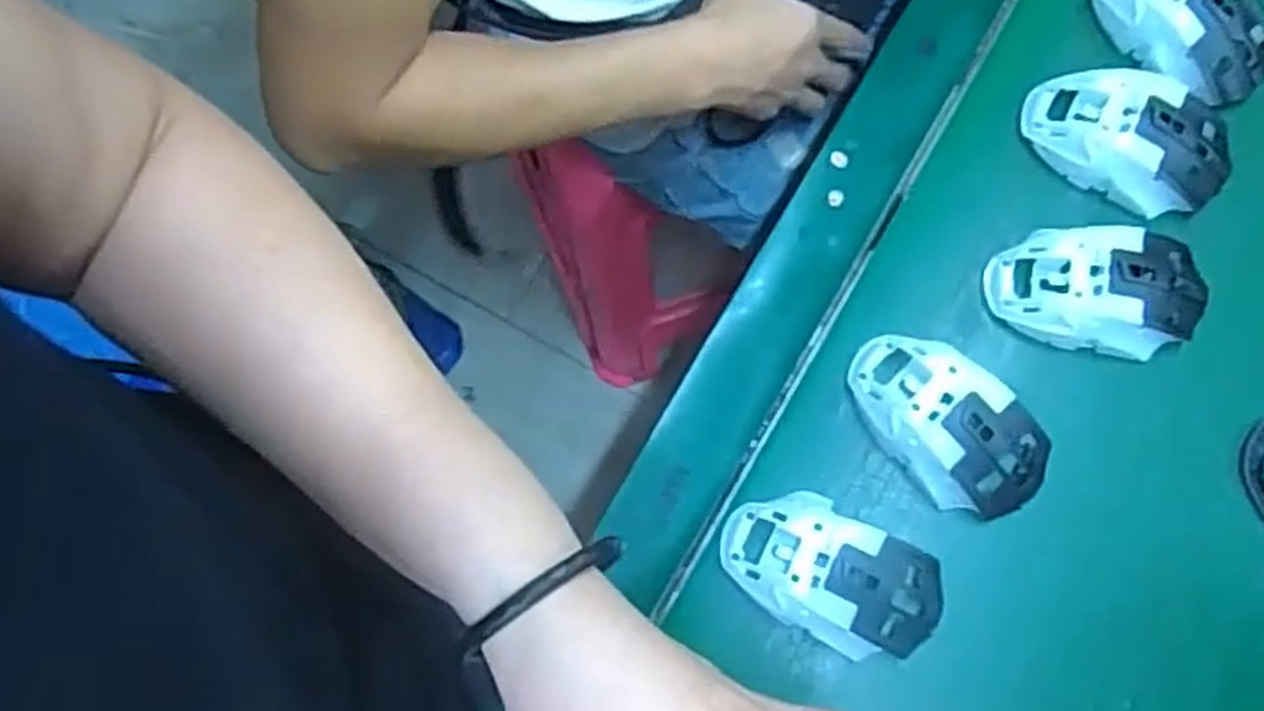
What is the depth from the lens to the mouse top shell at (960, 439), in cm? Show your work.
Edge pixels: (871, 338), (1025, 503)
True span across the view ≈ 12.0 cm
Span in the image = √((1025 - 871)² + (503 - 338)²) = 226 px
Focal length ≈ 960 px
Depth = focal length × true span / span in the image = 960 × 12.0 / 226 = 51.0 cm
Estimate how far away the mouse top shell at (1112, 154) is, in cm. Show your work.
Edge pixels: (1029, 91), (1224, 185)
True span across the view ≈ 12.3 cm
Span in the image = √((1224 - 1029)² + (185 - 91)²) = 216 px
Depth = focal length × true span / span in the image = 960 × 12.3 / 216 = 54.7 cm
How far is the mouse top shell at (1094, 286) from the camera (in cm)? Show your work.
Edge pixels: (983, 269), (1206, 307)
True span across the view ≈ 12.4 cm
Span in the image = √((1206 - 983)² + (307 - 269)²) = 226 px
Depth = focal length × true span / span in the image = 960 × 12.4 / 226 = 52.7 cm
